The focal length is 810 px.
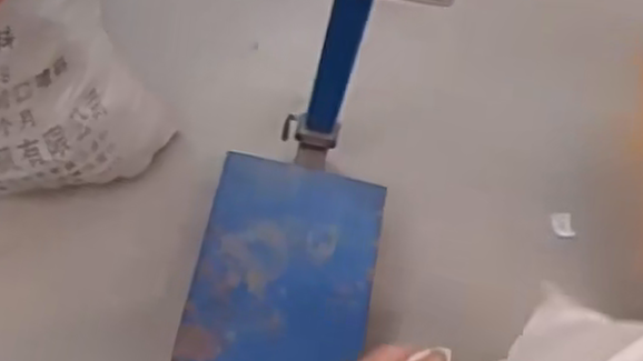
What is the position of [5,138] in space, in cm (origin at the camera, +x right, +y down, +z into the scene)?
(-49.7, -6.4, 122.0)

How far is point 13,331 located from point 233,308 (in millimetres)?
398

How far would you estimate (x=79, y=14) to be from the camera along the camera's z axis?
47.91 inches

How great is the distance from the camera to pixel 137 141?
1.445 metres

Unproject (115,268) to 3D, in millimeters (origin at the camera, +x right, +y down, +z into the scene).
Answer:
(-369, 158, 1428)

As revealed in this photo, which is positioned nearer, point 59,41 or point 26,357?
point 59,41

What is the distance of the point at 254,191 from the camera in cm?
144.7

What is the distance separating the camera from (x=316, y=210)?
4.771 ft

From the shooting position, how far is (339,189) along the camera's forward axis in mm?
1473

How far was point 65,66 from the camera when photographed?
122.1 centimetres

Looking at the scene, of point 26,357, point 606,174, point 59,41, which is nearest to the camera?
point 59,41

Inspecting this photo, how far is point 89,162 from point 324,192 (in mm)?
419

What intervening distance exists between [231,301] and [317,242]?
0.183 m

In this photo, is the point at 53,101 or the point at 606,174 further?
the point at 606,174

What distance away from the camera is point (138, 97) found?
1412 millimetres

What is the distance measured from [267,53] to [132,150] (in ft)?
1.368

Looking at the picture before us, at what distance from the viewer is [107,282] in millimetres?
1420

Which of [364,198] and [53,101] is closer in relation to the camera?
[53,101]

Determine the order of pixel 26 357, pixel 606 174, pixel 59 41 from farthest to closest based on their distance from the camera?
pixel 606 174 > pixel 26 357 > pixel 59 41

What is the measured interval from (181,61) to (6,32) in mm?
593

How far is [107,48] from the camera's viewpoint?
131.1 cm

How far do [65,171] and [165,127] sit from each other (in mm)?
254

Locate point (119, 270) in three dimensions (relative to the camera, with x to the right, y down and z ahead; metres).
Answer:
(-0.360, 0.162, 1.427)
